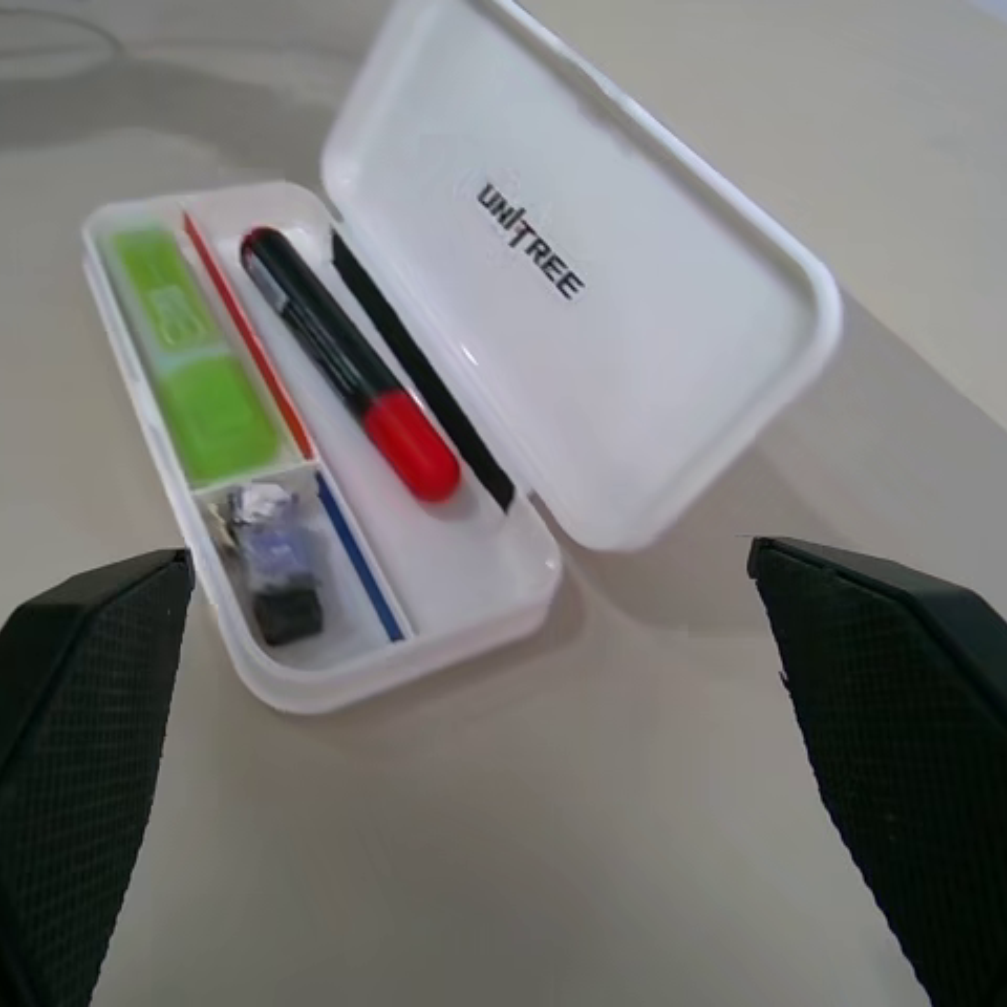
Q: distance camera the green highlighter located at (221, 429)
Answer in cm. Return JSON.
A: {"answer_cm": 24.4}
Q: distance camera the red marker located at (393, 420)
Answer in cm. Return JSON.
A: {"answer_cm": 25.0}
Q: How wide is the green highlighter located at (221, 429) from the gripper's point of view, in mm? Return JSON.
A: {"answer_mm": 27}
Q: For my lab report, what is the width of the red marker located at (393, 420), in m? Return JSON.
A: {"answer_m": 0.017}
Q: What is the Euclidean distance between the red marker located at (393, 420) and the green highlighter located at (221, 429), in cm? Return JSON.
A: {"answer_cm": 5.1}
